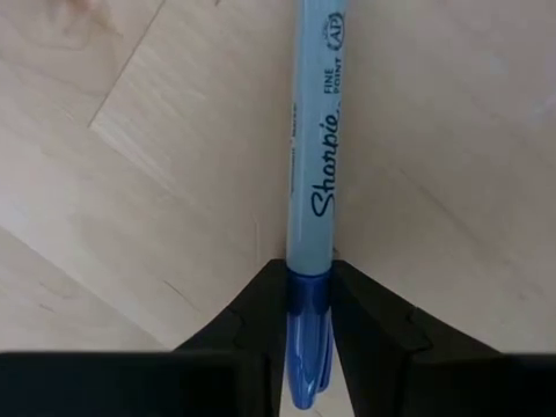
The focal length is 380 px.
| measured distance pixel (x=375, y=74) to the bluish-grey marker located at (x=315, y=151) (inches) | 0.8 |
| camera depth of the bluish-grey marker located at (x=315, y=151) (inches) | 3.3 |
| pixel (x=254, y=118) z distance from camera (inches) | 3.4 |
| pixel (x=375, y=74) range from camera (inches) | 3.2 |
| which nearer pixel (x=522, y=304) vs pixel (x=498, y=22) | pixel (x=498, y=22) |
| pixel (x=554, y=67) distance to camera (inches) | 3.1 |
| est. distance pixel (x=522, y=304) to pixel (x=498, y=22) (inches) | 2.7 |
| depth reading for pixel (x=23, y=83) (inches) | 3.4 |
